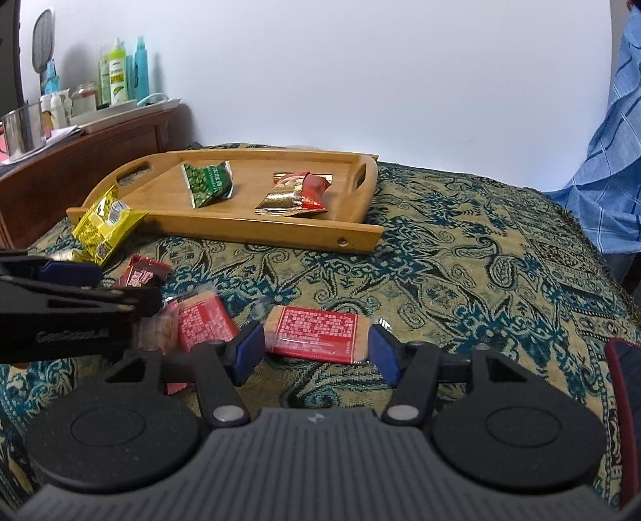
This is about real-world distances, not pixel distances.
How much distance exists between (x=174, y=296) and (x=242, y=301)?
0.054 meters

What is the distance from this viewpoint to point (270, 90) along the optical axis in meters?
0.582

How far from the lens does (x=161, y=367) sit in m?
0.074

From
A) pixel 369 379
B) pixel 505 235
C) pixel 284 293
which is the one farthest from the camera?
pixel 505 235

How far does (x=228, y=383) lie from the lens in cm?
6.9

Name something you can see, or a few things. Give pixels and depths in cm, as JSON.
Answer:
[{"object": "red cracker packet", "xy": [317, 331], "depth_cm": 17.3}, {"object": "green packet", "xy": [208, 182], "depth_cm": 29.8}, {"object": "patterned bedspread", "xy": [461, 261], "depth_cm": 24.2}, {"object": "red-gold packet", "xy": [297, 194], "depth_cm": 25.3}]

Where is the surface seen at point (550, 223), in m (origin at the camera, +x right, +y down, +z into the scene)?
(0.352, -0.049, 0.349)

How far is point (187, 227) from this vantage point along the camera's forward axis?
0.257 m

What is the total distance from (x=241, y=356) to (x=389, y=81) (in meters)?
0.589

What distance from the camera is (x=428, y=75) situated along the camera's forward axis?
18.95 inches

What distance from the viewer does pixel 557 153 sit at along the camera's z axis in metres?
0.466

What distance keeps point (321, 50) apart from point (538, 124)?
0.480m

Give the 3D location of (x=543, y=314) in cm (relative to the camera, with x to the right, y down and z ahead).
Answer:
(18.3, 4.8, 18.8)

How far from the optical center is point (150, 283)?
19.4 centimetres

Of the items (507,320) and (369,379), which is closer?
(369,379)

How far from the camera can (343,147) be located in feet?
2.012

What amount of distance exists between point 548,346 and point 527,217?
0.853 ft

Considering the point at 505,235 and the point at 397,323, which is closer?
the point at 397,323
